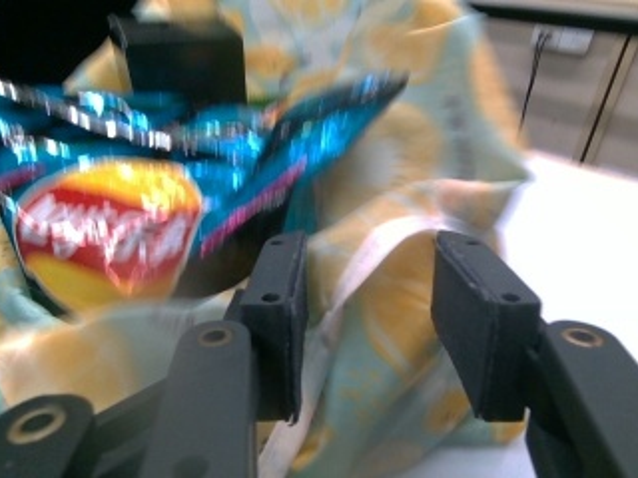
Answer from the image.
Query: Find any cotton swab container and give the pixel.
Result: I can't find the cotton swab container in this picture.
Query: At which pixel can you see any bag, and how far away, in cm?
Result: x=379, y=289, 14 centimetres
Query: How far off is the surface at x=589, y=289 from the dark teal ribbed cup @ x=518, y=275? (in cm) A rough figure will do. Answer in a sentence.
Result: I can't spot any dark teal ribbed cup.
